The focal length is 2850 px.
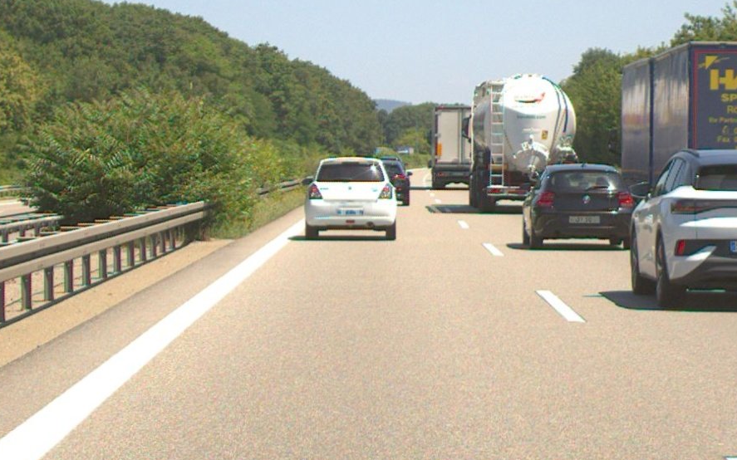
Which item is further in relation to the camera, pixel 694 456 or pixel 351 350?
pixel 351 350

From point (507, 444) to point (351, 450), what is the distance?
86cm

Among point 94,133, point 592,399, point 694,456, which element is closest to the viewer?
point 694,456

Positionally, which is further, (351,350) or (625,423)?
(351,350)

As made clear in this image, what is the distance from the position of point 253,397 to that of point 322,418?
4.78 ft

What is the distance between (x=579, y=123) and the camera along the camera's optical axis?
76592 mm

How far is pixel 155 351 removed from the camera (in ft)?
70.3

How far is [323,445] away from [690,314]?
1280 cm

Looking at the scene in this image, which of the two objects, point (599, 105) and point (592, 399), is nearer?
point (592, 399)

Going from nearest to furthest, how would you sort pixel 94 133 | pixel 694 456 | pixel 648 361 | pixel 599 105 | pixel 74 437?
pixel 694 456, pixel 74 437, pixel 648 361, pixel 94 133, pixel 599 105

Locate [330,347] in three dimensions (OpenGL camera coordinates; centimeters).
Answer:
(-30, -92, -2247)

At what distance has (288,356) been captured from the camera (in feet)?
70.0

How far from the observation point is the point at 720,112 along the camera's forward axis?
58782mm

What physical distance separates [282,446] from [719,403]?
373cm

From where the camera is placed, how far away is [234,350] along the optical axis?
70.8 ft

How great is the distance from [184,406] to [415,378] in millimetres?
2714

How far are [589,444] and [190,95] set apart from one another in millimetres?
36679

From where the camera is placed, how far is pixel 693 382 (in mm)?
19097

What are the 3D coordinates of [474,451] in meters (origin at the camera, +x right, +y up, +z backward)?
(0.54, -1.13, -14.69)

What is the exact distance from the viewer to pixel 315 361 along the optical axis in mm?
20672

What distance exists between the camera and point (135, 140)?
50305mm

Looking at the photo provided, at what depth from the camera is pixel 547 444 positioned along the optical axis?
1498cm

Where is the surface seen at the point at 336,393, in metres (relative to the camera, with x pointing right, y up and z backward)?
(-0.20, -1.03, -18.18)
